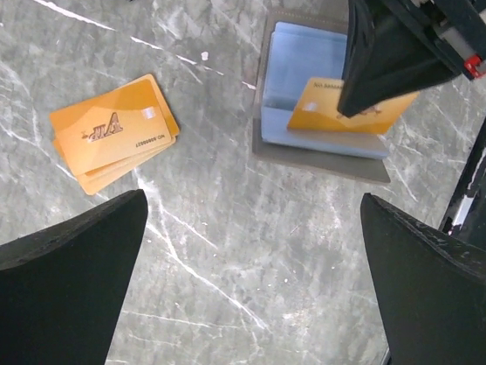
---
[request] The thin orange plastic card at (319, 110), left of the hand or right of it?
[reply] right
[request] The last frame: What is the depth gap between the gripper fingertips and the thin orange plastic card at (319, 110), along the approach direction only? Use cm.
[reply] approx. 11.3 cm
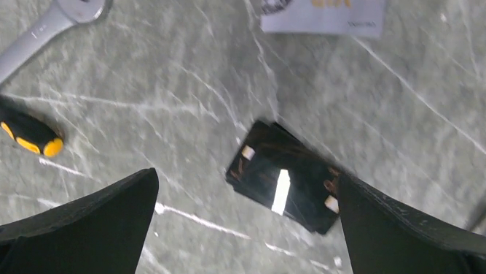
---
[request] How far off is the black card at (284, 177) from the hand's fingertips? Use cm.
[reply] approx. 10.6 cm
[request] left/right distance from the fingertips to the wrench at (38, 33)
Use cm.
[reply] 18.2 cm to the left
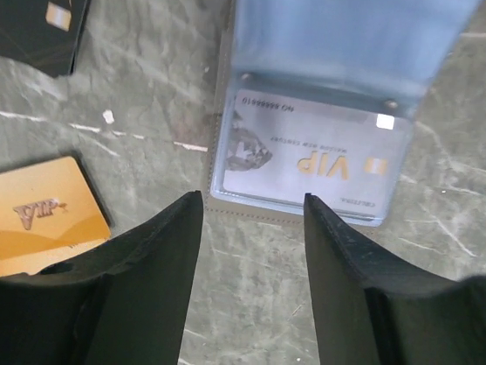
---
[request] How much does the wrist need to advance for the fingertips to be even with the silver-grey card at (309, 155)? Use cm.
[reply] approx. 4.0 cm
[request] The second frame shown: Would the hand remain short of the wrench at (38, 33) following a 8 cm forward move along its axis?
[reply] yes
